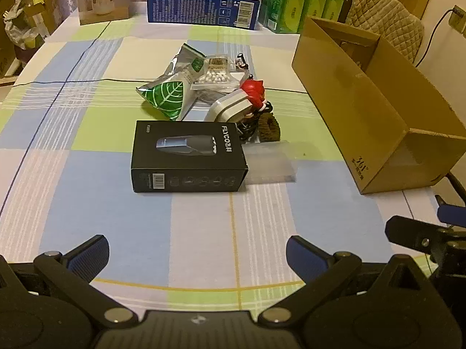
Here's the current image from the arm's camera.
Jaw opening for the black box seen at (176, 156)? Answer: About 8.4 centimeters.
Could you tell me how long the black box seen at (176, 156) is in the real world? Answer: Around 12.5 centimeters, longest side.
